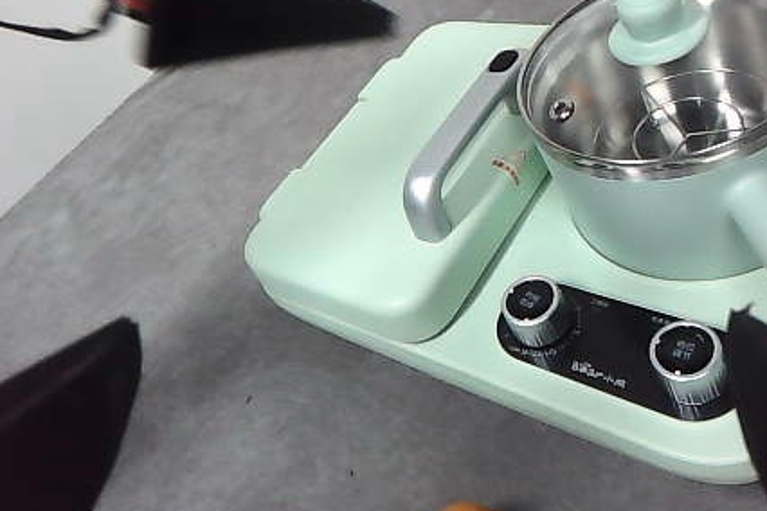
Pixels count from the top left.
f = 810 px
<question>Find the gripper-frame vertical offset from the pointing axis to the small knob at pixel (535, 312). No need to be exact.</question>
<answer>Down 164 millimeters.</answer>
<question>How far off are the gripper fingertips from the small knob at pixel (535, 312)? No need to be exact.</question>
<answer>314 millimeters.</answer>
